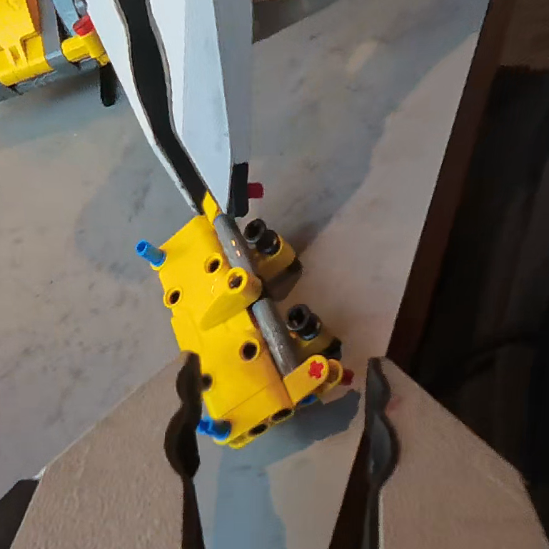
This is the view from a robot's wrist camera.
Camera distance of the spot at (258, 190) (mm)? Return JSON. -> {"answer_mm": 183}
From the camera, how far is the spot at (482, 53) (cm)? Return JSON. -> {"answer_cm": 21.4}
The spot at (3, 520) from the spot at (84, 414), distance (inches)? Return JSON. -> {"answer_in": 4.6}
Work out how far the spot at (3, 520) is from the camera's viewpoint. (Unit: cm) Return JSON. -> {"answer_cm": 7.9}
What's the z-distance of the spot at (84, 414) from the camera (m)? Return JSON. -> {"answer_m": 0.193}
